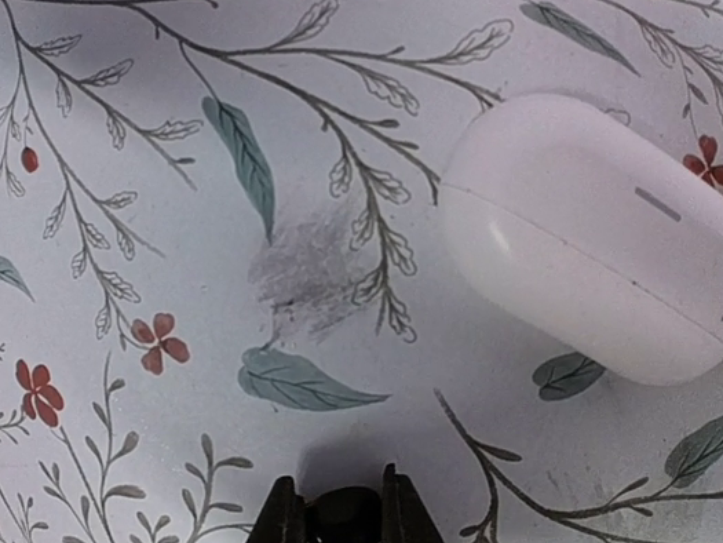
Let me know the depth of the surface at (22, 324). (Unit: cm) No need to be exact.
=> 10
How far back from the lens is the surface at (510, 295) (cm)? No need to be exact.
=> 7
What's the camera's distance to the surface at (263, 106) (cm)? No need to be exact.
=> 9
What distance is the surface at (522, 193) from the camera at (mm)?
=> 69
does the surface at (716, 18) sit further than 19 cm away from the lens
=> No.
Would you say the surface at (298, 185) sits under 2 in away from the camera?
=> No.
